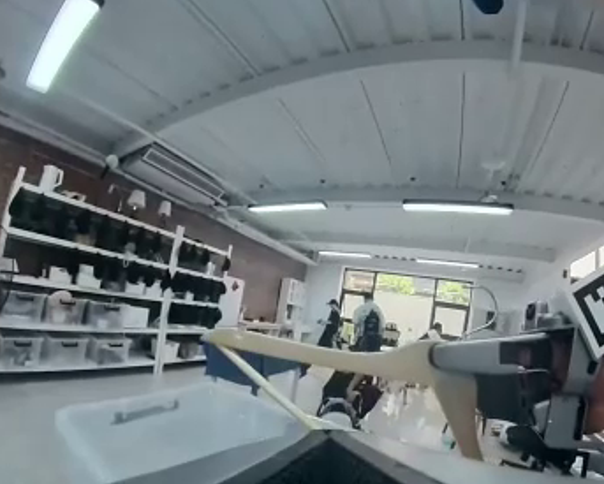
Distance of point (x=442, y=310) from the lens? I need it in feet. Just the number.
15.2
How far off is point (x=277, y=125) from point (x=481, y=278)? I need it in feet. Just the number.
15.4
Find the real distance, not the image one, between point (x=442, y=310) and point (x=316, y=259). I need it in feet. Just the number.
9.1
